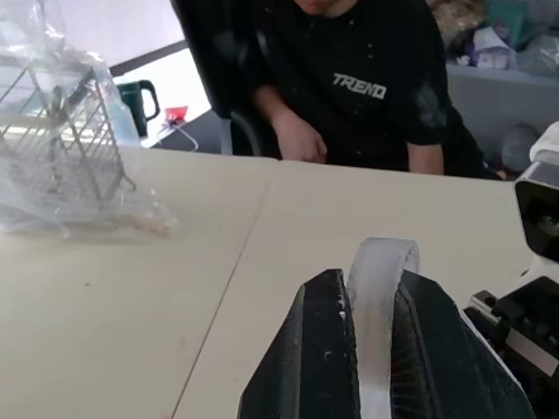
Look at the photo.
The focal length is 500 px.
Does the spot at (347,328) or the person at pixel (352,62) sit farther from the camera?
The person at pixel (352,62) is further away.

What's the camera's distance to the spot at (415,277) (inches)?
Roughly 3.5 in from the viewpoint.

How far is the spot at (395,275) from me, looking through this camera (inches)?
3.7 in from the camera.

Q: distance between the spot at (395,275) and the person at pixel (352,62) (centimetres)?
Roughly 89.3 cm.

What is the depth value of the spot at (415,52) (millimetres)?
Approximately 923 mm.

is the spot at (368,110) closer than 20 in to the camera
no

